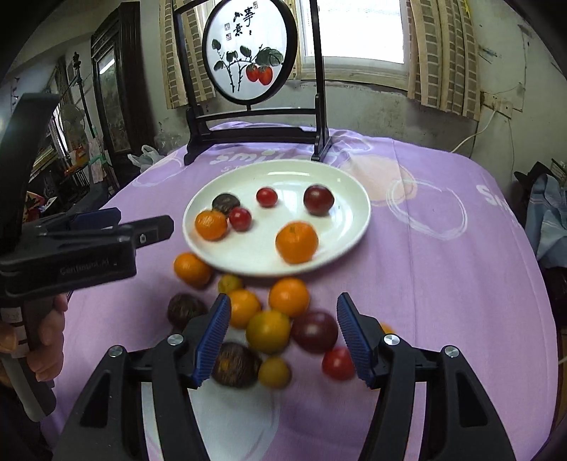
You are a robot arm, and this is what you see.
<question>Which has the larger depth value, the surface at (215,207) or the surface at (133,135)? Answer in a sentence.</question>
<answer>Of the surface at (215,207) and the surface at (133,135), the camera is farther from the surface at (133,135).</answer>
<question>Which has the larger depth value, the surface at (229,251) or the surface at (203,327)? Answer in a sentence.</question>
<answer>Of the surface at (229,251) and the surface at (203,327), the camera is farther from the surface at (229,251).</answer>
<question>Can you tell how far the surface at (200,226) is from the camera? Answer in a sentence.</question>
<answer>The surface at (200,226) sits 0.260 metres from the camera.</answer>
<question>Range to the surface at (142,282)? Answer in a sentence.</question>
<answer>From the lens, the surface at (142,282) is about 0.245 metres away.</answer>
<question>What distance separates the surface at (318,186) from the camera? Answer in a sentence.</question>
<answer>Relative to the camera, the surface at (318,186) sits at a depth of 0.283 metres.</answer>
